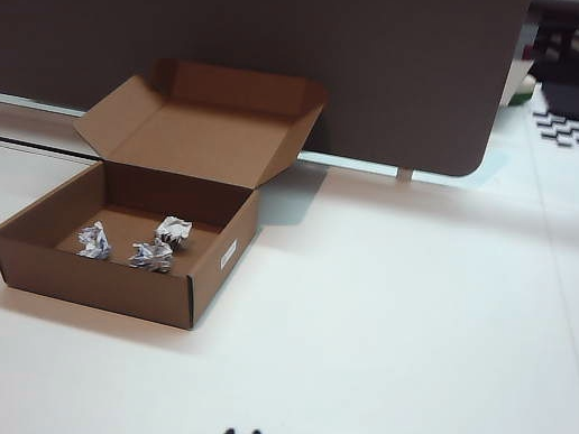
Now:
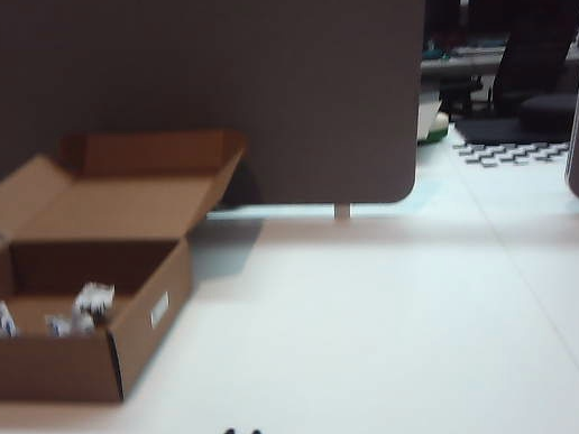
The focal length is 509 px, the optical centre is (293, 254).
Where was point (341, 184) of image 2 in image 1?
[410, 149]
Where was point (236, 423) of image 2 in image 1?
[280, 368]
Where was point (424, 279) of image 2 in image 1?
[466, 264]
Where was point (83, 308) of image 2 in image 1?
[164, 238]
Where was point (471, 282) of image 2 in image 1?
[510, 276]
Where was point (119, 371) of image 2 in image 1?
[192, 308]
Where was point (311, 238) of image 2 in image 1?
[370, 198]
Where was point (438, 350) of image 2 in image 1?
[461, 338]
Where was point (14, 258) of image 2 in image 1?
[106, 173]
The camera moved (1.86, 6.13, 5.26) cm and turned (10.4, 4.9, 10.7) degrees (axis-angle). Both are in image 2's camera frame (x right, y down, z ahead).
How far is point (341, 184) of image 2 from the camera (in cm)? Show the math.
Same point in image 1: (410, 149)
Lens distortion: small
With the camera's turn undone = (410, 149) rotated by (-10.4, -4.9, -10.7) degrees = (351, 228)
Shift in y = 228 - 184 = 44 px
Pixels from centre = 228 - 254 = -26 px
Depth = (focal length * move down - pixels from centre * move ahead) / shift = (509 * 6.13 - (-26) * 5.26) / 44 = (3120.17 - (-136.76)) / 44 = 3256.93 / 44 = 74.0 cm
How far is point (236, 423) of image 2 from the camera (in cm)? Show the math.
Same point in image 1: (280, 368)
Lens distortion: small
With the camera's turn undone = (280, 368) rotated by (-10.4, -4.9, -10.7) degrees = (266, 475)
Shift in y = 475 - 423 = 52 px
Pixels from centre = 475 - 254 = 221 px
Depth = (focal length * move down - pixels from centre * move ahead) / shift = (509 * 6.13 - 221 * 5.26) / 52 = (3120.17 - 1162.46) / 52 = 1957.71 / 52 = 37.6 cm
